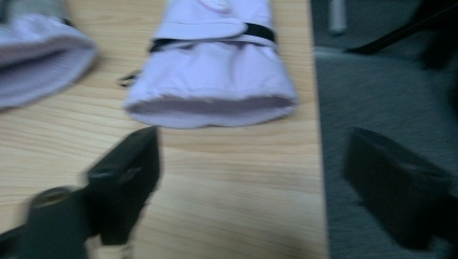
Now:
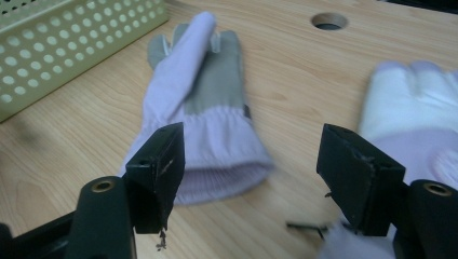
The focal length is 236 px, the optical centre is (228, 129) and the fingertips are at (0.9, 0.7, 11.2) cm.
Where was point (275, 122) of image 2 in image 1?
[105, 33]
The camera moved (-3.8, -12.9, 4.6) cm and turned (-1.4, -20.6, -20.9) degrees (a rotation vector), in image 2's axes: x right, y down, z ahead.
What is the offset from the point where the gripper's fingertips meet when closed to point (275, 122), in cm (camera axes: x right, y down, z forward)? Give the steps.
In image 1: (105, 33)
Lens distortion: small
Corrected for the turn = (105, 33) rotated by (1.4, 20.6, 20.9) degrees = (236, 14)
Parallax in y = 14 - 122 = -108 px
Pixels from centre = 14 - 129 = -115 px
Depth = (focal length × move down - pixels from centre × move ahead) / parallax = (236 × (-12.9) - (-115) × 4.6) / (-108) = (-3044.4 - (-529)) / (-108) = -2515.4 / (-108) = 23.3 cm
Right of the camera = (x - centre x) × depth / focal length = (275 - 228) × 23.3 / 236 = 4.6 cm
Down from the camera = (y - centre y) × depth / focal length = (122 - 129) × 23.3 / 236 = -0.7 cm
From the fingertips = (right, down, depth) - fingertips = (4.6, -0.7, 23.3) - (0.9, 0.7, 11.2) = (3.7, -1.4, 12.1) cm
Between the fingers? no
